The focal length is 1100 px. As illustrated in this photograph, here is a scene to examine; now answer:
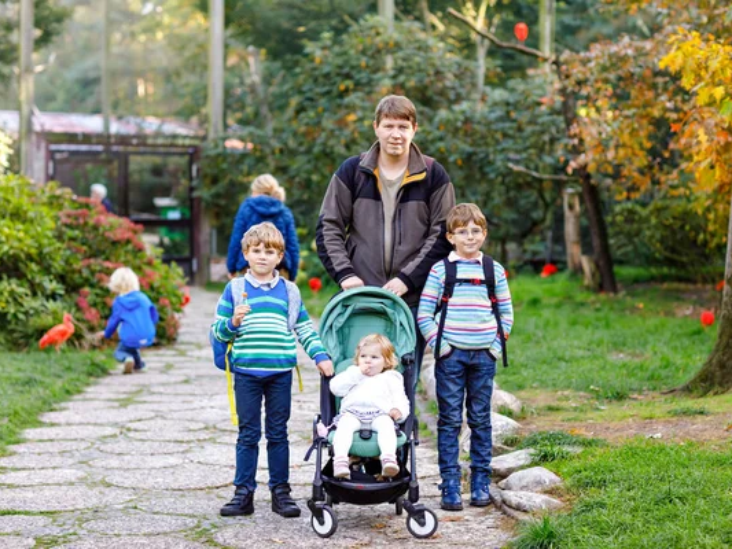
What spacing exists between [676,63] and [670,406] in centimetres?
287

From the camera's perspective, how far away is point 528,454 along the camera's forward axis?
5863mm

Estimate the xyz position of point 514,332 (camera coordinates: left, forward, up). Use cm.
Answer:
(-158, 1174, -62)

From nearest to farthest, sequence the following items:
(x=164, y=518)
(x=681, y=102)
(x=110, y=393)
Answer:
(x=164, y=518) < (x=110, y=393) < (x=681, y=102)

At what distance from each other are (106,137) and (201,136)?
1836 mm

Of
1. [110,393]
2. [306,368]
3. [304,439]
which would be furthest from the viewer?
[306,368]

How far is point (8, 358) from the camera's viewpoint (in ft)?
32.3

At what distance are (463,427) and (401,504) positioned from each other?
1845mm

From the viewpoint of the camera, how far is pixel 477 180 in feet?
58.5

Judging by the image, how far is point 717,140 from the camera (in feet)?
30.9

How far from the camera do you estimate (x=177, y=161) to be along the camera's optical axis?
2114 centimetres

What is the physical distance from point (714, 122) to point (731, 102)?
2.02m

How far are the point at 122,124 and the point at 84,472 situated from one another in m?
20.3

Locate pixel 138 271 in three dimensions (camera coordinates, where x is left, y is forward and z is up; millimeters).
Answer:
(2530, 12259, 38)

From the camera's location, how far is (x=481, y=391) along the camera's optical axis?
5.35 metres

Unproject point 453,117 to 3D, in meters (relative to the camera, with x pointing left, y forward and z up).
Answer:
(-1.35, 16.93, 2.42)

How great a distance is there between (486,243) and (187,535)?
15864mm

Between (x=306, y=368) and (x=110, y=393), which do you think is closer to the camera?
(x=110, y=393)

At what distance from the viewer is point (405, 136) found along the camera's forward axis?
531cm

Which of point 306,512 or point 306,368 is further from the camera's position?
point 306,368

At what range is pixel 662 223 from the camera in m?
15.3

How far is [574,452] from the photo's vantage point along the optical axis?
5.79 m
